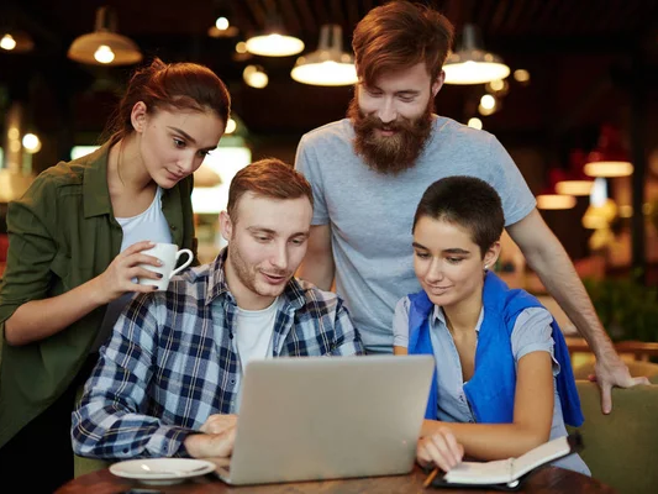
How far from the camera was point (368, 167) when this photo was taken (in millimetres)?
2635

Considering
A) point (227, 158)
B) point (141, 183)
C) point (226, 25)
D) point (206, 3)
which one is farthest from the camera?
point (227, 158)

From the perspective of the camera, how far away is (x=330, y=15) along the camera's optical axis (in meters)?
7.65

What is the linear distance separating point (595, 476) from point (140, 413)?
118 cm

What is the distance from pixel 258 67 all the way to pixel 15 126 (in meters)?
2.93

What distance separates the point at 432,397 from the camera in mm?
2213

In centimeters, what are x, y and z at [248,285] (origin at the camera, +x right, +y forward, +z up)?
(-19, 222, -9)

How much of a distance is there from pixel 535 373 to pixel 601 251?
431 inches

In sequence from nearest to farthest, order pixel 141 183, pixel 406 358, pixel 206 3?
pixel 406 358 < pixel 141 183 < pixel 206 3

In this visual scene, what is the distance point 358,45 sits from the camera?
101 inches

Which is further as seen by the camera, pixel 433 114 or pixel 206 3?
pixel 206 3

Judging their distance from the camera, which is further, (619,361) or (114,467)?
(619,361)

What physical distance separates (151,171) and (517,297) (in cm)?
96

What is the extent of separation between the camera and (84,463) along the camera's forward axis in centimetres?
209

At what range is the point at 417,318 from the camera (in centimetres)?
231

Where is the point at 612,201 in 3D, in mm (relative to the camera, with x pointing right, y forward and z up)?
(4059, 13542, 644)

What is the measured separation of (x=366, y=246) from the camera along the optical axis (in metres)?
2.62

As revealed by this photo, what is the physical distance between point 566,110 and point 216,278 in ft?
39.3

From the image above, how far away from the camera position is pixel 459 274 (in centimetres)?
221

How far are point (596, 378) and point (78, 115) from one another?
11959 millimetres

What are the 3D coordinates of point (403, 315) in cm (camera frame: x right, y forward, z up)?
(19, 237, -17)

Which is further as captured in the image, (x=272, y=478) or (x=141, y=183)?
(x=141, y=183)

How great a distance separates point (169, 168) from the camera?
7.81ft
